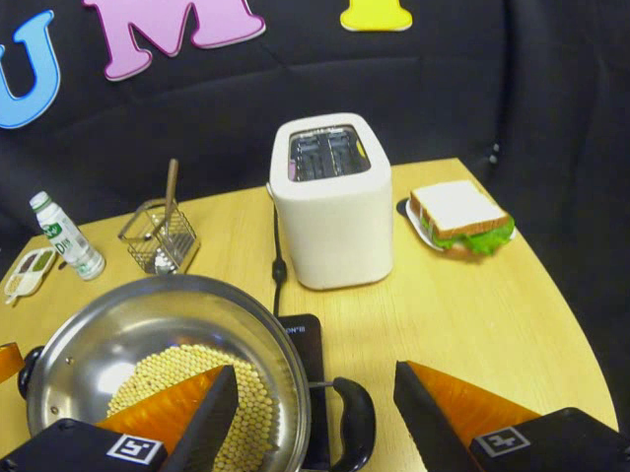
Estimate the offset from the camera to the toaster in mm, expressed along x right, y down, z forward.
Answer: (19, -35, 295)
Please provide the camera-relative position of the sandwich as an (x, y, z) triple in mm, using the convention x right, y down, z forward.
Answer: (193, -26, 374)
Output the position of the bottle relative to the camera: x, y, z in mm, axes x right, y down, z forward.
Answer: (-438, 6, 443)
